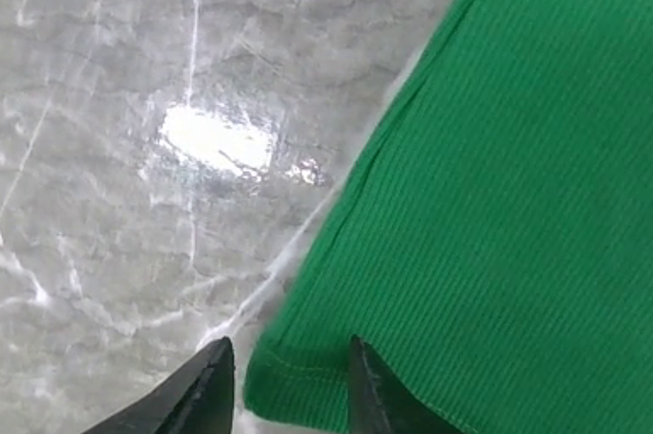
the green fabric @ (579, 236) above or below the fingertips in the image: above
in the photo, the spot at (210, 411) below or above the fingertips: below
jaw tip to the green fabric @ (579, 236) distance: 6.7 cm
